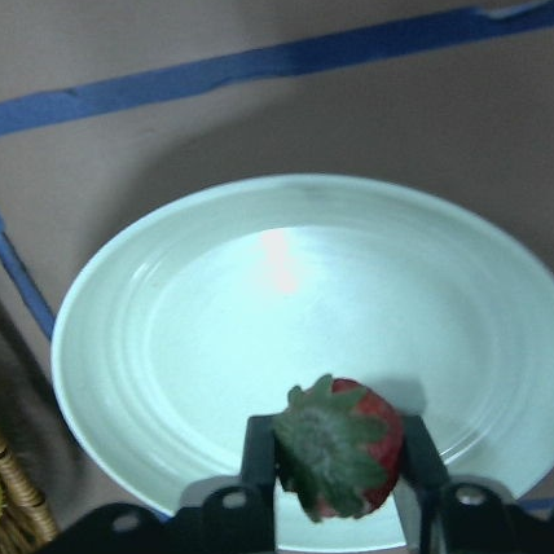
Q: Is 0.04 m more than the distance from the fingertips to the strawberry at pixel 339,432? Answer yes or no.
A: Yes
